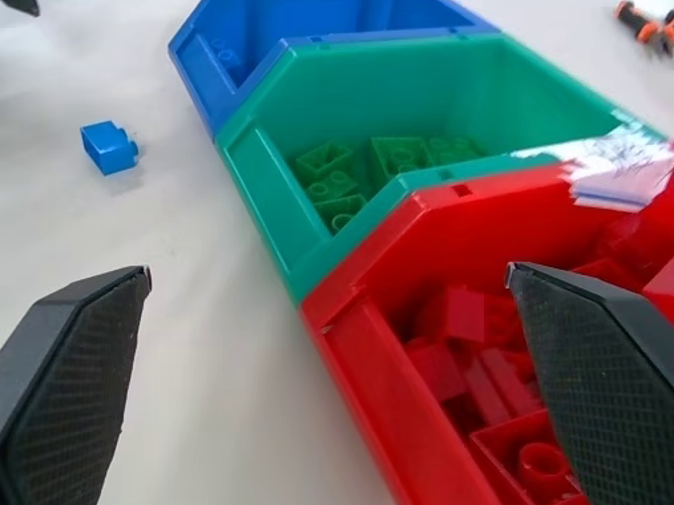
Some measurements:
camera to pixel (452, 19) distance pls
I need it in centimeters. Leave out the unit.
=> 34.0
Along the viewing direction, how far away is pixel (637, 265) in centimeters? Leave out the unit.
=> 23.4
Along the viewing direction, how far away is pixel (323, 465) in centimeters? Leave out the unit.
=> 19.3
